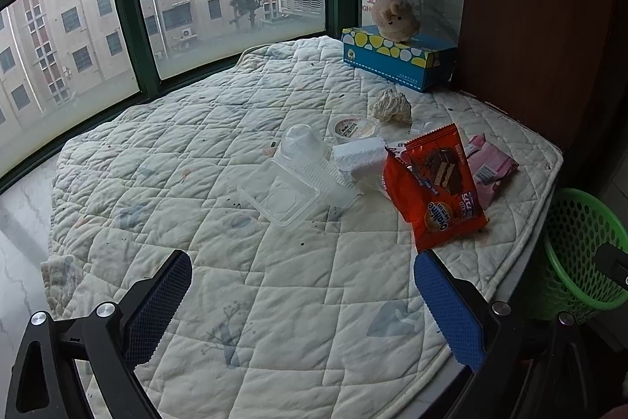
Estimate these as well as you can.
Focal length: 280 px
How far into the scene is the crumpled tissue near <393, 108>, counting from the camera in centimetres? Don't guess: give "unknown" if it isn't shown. 39.3
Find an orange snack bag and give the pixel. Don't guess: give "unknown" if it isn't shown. <437, 186>
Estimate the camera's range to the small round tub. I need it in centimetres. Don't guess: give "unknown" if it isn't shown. 37.9
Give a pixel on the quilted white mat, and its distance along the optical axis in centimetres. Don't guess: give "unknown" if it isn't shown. <221, 295>, 23.8 centimeters
